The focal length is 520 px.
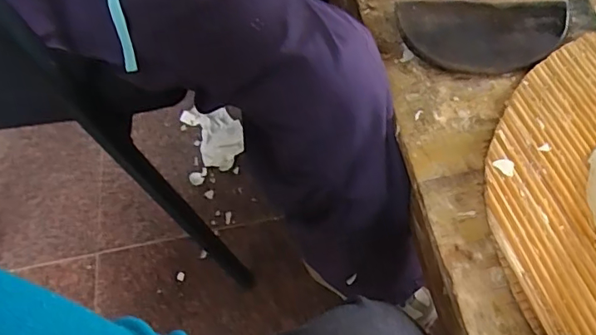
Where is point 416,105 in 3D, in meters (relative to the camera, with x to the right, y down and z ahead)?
(0.115, -0.059, 0.492)

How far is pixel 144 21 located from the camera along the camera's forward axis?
1.690 ft

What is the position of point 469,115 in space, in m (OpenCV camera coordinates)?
(0.163, -0.048, 0.480)

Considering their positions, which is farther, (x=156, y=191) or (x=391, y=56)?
(x=156, y=191)

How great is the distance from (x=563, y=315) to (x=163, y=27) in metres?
0.419

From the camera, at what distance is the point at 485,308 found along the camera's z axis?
36.9 centimetres

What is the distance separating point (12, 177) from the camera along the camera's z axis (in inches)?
45.15

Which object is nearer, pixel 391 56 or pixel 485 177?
pixel 485 177

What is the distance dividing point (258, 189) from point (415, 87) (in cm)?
61.3

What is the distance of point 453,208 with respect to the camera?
423mm

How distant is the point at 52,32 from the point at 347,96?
329mm

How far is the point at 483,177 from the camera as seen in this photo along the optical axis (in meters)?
0.435

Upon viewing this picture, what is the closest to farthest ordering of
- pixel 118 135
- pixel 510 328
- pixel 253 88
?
pixel 510 328 < pixel 253 88 < pixel 118 135

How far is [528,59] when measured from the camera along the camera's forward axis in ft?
1.615

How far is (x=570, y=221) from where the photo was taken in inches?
15.16

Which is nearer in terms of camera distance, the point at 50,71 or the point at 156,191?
the point at 50,71

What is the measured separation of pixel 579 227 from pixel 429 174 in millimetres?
128

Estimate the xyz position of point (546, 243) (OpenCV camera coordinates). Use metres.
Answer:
(0.190, 0.058, 0.374)

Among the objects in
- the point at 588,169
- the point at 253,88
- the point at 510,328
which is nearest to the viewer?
the point at 510,328

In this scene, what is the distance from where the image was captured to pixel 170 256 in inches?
39.49

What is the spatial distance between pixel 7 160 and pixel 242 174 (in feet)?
1.636

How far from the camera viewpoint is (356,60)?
456 mm

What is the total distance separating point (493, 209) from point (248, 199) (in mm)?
711
